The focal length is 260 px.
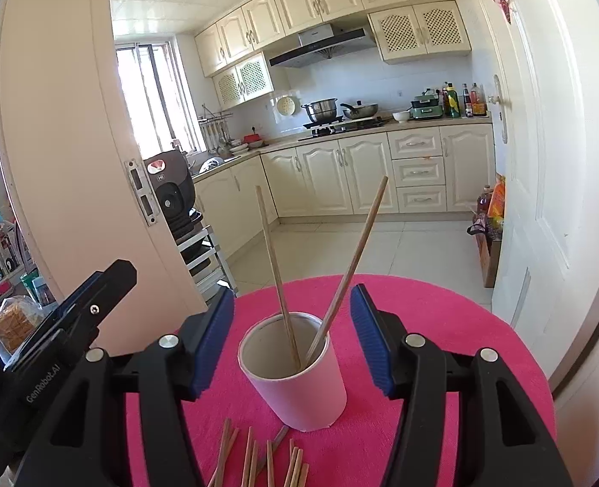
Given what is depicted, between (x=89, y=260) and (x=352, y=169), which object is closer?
(x=89, y=260)

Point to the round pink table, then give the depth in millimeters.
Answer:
(450, 322), 291 millimeters

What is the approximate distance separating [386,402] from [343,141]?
6.544ft

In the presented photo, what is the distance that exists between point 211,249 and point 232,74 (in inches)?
87.01

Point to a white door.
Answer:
[547, 173]

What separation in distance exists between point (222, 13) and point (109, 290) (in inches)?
114.84

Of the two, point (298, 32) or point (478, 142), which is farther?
point (298, 32)

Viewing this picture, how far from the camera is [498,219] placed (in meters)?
1.13

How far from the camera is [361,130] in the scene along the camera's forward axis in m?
1.83

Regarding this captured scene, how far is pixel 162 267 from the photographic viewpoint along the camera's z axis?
50.7 cm

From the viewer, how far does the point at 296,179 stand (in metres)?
2.35

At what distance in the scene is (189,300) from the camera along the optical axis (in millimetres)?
566

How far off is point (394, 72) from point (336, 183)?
1.14 m

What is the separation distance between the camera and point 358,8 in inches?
54.54

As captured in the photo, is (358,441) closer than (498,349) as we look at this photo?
Yes

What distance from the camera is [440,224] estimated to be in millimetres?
1858

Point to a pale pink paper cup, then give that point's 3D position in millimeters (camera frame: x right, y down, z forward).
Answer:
(303, 391), at (4, 118, 186)

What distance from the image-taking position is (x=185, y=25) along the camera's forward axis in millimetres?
1791

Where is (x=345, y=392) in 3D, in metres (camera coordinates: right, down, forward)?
(0.047, 0.154, 0.238)

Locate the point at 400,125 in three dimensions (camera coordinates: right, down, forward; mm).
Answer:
(743, -836, 1672)
